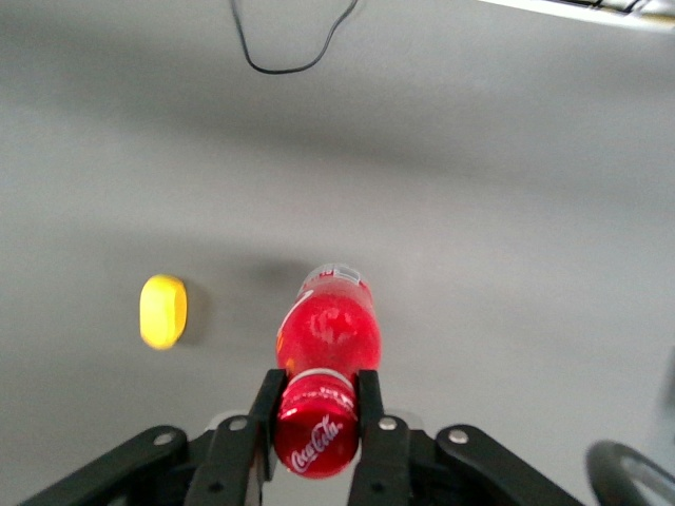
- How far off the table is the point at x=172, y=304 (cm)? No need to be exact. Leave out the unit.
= 4
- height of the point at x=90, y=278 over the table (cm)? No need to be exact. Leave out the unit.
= 0
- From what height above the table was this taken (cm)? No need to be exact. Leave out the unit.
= 47
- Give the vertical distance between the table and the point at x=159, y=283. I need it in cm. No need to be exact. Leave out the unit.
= 3
